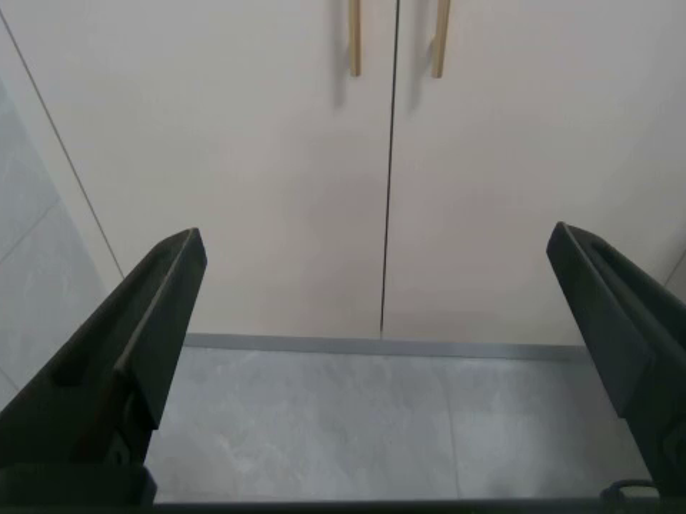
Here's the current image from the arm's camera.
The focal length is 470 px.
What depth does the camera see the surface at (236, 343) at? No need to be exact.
Close to 94 cm.

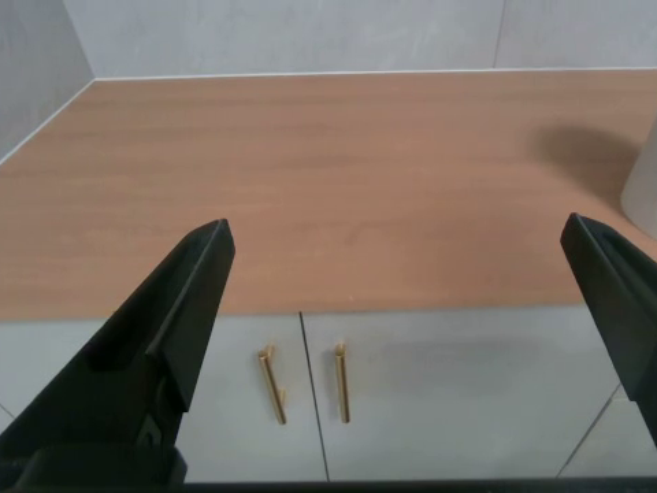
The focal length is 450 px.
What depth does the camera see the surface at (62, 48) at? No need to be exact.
Close to 81 cm.

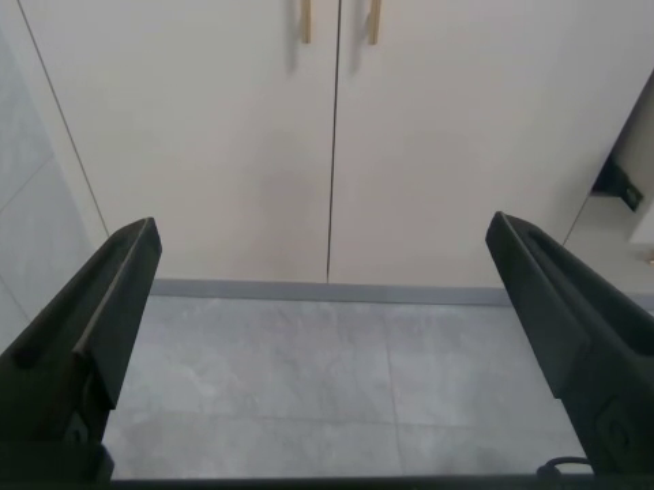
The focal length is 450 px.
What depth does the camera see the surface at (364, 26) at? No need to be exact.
Close to 57 cm.

